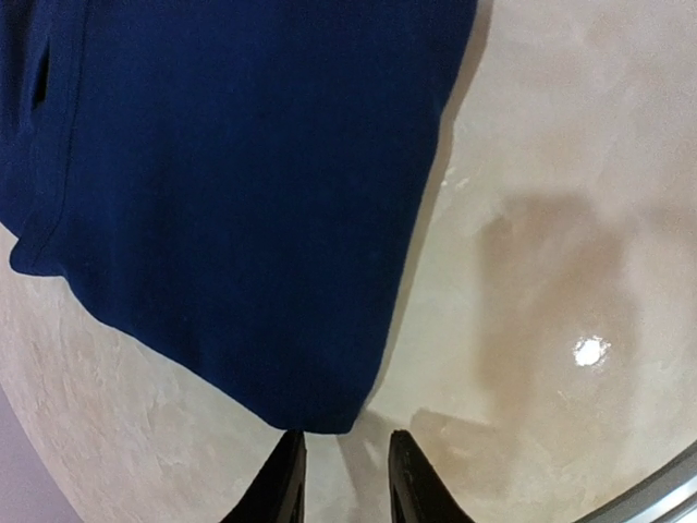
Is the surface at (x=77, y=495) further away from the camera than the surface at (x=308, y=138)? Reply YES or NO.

YES

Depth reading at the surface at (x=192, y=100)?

11.1 centimetres

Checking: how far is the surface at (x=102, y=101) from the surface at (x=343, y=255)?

12.8 centimetres

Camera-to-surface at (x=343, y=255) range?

10.2 centimetres

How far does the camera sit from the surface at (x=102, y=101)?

12.8 centimetres

